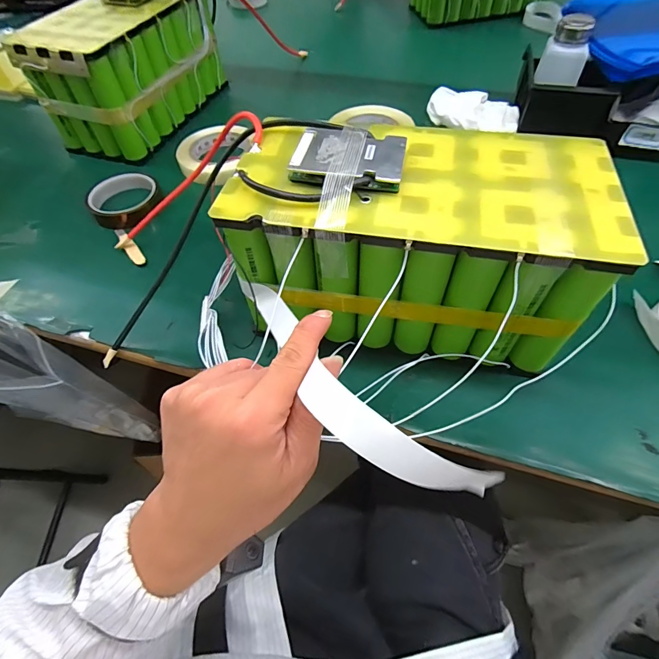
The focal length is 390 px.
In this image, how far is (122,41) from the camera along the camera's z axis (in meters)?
0.484

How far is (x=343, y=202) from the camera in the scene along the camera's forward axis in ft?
0.846

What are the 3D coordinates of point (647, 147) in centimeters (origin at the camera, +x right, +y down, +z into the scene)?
(41.0, -23.5, 49.7)

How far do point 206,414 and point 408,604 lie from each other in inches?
12.67

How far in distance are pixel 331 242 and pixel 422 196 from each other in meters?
0.072

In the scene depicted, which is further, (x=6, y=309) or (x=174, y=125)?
(x=174, y=125)

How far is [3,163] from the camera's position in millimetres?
583

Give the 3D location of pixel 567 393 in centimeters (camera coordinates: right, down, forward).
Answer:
(20.3, 5.4, 32.9)

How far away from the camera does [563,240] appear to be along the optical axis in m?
0.238

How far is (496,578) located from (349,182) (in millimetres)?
400

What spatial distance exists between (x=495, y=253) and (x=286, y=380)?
154 mm

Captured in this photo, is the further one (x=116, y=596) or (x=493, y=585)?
(x=493, y=585)

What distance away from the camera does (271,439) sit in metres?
0.184

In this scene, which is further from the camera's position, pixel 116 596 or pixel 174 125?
pixel 174 125

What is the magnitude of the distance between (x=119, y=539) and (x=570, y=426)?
332mm

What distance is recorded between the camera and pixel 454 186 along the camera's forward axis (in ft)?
0.903

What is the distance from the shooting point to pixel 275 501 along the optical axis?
0.197 meters

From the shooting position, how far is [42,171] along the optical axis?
21.18 inches

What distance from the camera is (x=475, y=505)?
40.3 centimetres

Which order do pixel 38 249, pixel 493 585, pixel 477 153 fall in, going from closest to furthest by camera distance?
pixel 477 153, pixel 493 585, pixel 38 249

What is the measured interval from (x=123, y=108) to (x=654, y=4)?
69.0cm

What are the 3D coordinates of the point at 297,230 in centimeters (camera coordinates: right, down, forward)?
(-2.2, -6.7, 26.1)

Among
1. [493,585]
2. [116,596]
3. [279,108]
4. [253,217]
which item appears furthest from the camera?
[279,108]
